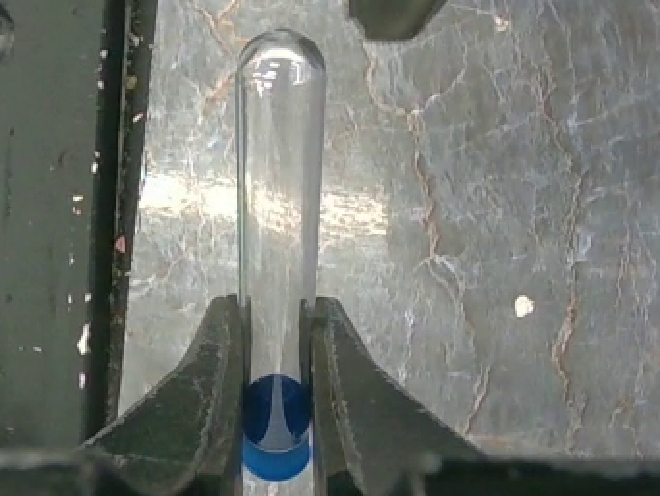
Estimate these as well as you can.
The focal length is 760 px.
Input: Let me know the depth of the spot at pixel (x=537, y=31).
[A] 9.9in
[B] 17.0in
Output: A
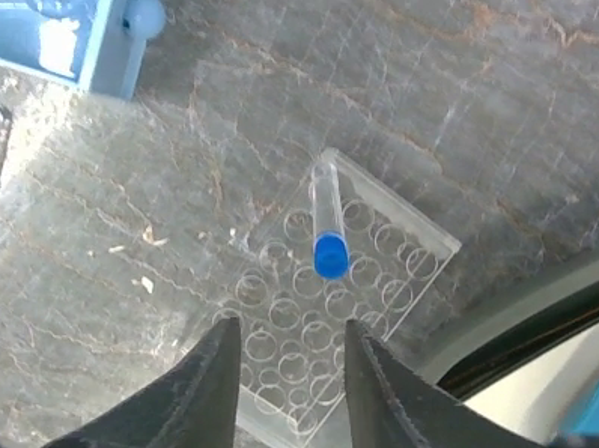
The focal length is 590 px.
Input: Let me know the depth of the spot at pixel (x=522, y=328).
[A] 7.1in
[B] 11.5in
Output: B
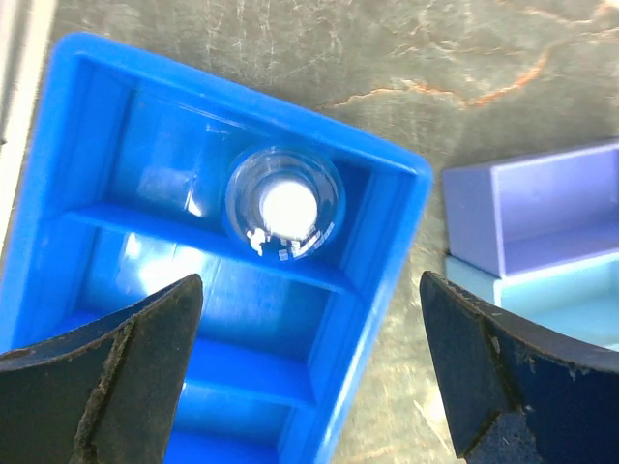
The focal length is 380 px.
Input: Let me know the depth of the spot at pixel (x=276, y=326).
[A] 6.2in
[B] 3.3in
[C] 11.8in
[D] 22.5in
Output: C
